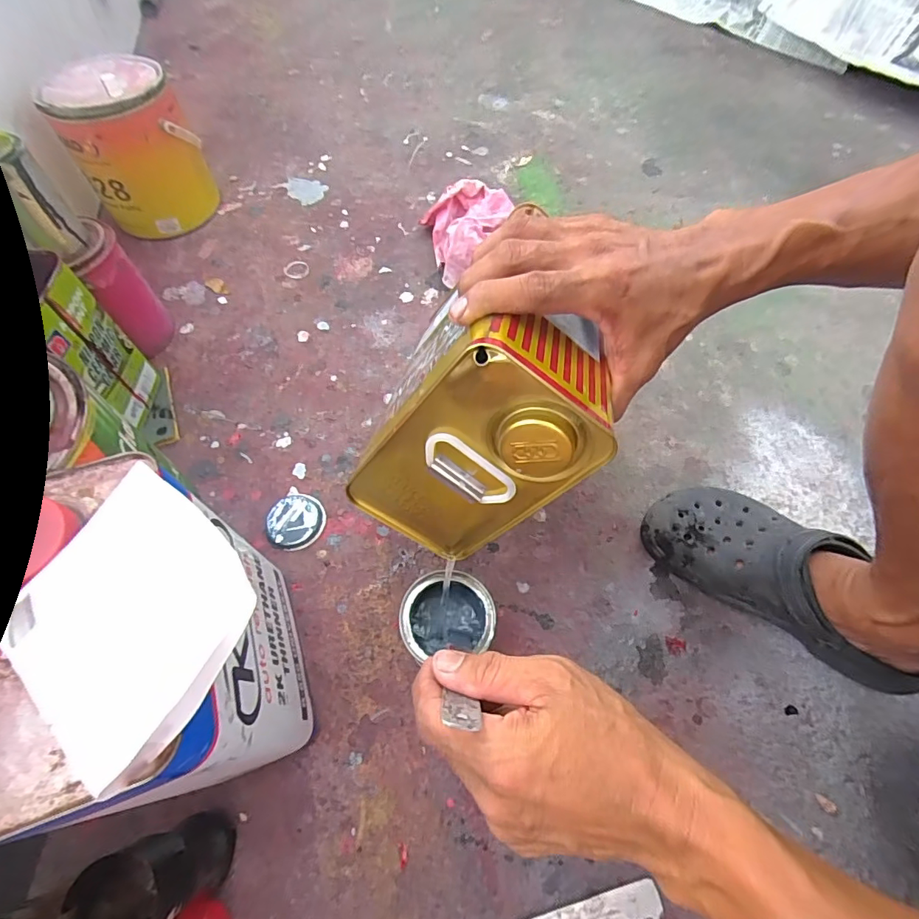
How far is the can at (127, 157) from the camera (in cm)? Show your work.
Edge pixels: (78, 61), (194, 231)
Real span ≈ 29.9 cm
Span in the image = √((194 − 78)² + (231 − 61)²) = 206 px
Focal length ≈ 480 px
Distance = focal length × real span ÷ span in the image = 480 × 29.9 ÷ 206 = 69.7 cm
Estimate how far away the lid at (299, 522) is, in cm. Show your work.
Edge pixels: (265, 522), (326, 522)
Real span ≈ 6.5 cm
Span in the image = 326 − 265 = 61 px
Distance = focal length × real span ÷ span in the image = 480 × 6.5 ÷ 61 = 51.1 cm
